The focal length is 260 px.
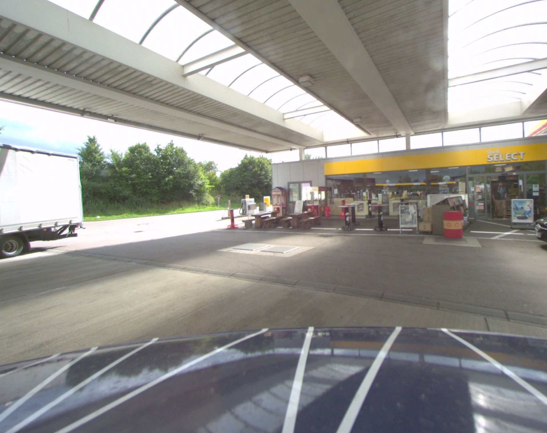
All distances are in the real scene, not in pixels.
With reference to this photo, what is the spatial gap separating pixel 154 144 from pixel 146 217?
33.3 ft

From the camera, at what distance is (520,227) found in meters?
9.73

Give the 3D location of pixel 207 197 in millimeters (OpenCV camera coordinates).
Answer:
(-8831, -2767, 37821)

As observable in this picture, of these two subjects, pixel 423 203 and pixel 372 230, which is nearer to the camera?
pixel 372 230

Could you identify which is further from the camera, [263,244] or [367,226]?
[367,226]

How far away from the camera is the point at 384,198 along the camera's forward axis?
15.0 metres

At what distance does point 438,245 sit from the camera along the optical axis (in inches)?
299

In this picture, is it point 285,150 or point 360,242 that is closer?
point 360,242

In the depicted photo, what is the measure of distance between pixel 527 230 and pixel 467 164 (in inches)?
182

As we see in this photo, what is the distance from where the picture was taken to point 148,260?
8.47 metres

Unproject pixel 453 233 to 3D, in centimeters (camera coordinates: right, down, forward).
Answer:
(600, 57, 789)

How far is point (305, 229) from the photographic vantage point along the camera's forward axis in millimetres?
12908

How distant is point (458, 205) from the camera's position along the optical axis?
9.31 meters

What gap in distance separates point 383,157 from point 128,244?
13720mm

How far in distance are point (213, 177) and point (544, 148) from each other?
37751mm

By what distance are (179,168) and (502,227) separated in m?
32.5

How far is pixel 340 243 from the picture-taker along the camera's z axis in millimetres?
9543

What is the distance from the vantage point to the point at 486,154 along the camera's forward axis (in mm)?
11422

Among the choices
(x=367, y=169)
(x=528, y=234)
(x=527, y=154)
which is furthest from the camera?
(x=367, y=169)

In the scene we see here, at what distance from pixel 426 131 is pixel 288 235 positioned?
9.54 meters

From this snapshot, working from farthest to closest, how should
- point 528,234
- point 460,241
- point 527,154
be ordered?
1. point 527,154
2. point 528,234
3. point 460,241

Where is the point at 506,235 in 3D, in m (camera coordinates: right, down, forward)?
(8.65, 0.75, 8.54)

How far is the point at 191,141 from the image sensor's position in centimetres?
1507
